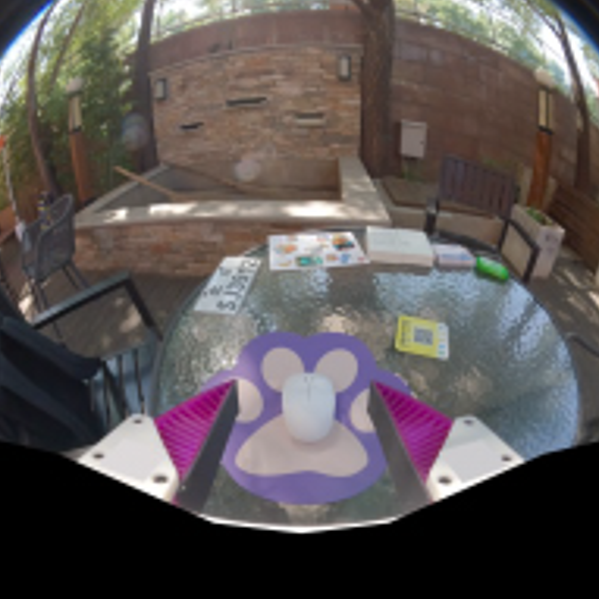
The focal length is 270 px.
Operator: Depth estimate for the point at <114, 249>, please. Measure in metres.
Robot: 1.72 metres.
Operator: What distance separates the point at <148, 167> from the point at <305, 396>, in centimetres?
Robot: 389 centimetres.
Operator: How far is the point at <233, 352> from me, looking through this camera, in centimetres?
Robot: 39 centimetres.
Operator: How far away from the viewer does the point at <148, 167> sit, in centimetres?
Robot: 300 centimetres.
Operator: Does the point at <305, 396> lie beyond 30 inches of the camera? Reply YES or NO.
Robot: NO.
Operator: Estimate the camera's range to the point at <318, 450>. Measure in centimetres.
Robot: 28 centimetres.
